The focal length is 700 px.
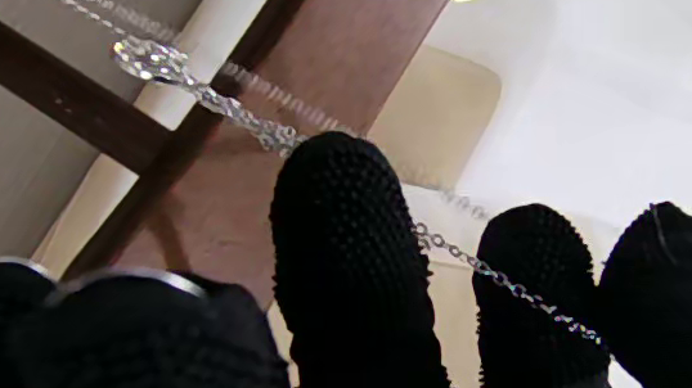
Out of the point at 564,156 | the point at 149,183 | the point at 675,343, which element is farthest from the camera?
the point at 564,156

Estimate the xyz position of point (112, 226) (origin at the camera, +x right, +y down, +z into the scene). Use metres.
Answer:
(-0.054, 0.008, 0.166)

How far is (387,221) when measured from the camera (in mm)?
98

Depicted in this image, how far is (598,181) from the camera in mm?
345

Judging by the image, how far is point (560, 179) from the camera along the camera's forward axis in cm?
35.0

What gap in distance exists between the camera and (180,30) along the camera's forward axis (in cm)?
42.5

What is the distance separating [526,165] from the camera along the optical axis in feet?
1.167

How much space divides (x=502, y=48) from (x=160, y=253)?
0.263 m

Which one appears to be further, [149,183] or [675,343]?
[149,183]

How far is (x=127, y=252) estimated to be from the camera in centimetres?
16.3

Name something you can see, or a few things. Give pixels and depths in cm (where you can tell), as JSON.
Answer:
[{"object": "thin silver necklace", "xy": [161, 61]}, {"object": "bar", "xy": [367, 18], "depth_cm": 18.1}]

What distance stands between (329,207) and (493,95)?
0.957 feet

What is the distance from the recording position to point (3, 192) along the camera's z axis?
0.363 metres

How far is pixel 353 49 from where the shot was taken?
0.595ft

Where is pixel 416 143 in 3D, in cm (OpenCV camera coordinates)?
(3.7, -2.5, 37.1)

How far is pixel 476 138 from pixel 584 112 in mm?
55

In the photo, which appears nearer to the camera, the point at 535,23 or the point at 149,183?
the point at 149,183

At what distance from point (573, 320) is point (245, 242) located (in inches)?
3.77
